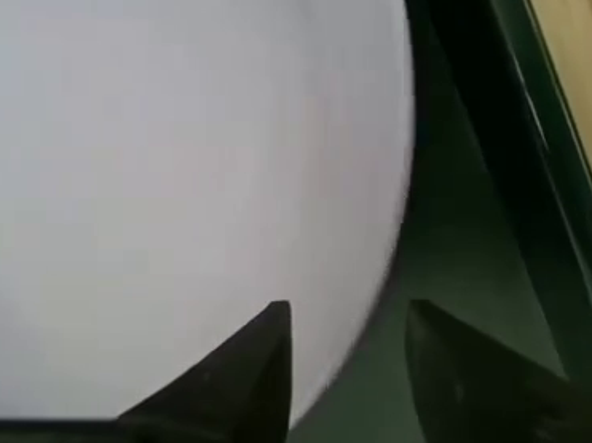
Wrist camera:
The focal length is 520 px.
Is pixel [122, 101] nearer to the point the photo was taken from than pixel [436, 125]? (Y/N) Answer: N
How far from the tray floor near [477, 263] is pixel [122, 101]? (in millimetres) Digits only. Answer: 120
What is the distance between the camera and the tray floor near [477, 263]? (in millimetres) Digits only. Answer: 147
What's the depth to pixel [214, 145]? (in millimetres) Digits only. Answer: 157
Say how far pixel [436, 125] is from pixel [214, 145]. (in millimetres) Digits only. Answer: 65
